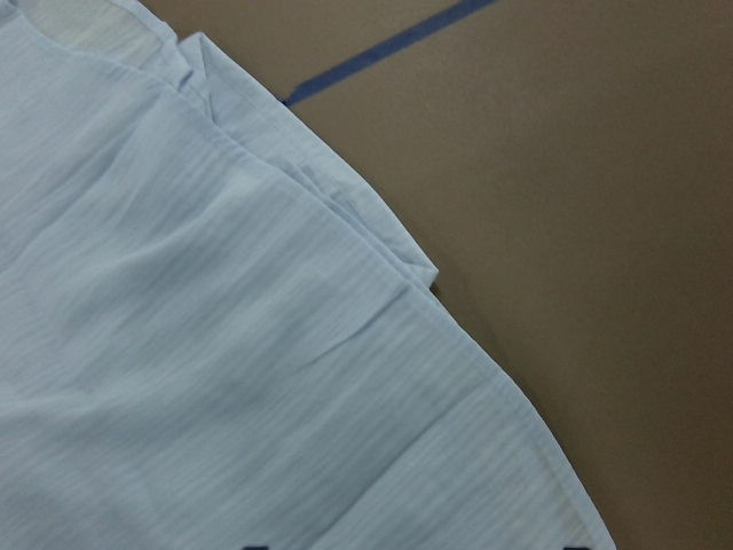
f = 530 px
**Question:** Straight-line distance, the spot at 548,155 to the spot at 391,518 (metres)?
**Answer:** 0.183 metres

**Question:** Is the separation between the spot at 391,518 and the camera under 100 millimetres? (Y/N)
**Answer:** N

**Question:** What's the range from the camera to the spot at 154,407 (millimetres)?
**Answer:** 259 millimetres

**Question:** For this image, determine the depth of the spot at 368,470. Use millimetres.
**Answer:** 236 millimetres

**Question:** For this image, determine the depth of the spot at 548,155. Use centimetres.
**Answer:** 25.6 centimetres

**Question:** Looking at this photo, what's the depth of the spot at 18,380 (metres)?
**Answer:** 0.274 metres

